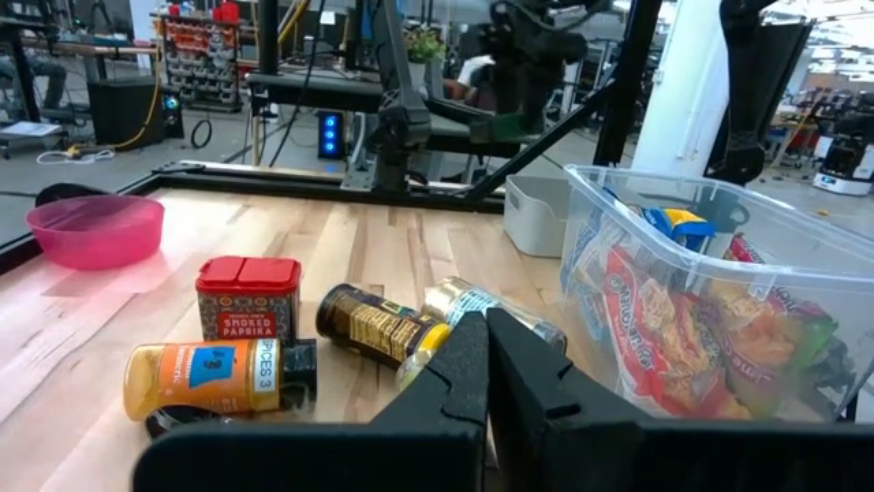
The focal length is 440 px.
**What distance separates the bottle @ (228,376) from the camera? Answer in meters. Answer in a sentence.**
The range from the camera to the bottle @ (228,376) is 0.272 meters.

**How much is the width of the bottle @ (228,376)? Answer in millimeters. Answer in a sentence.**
Width-wise, the bottle @ (228,376) comes in at 44 millimeters.

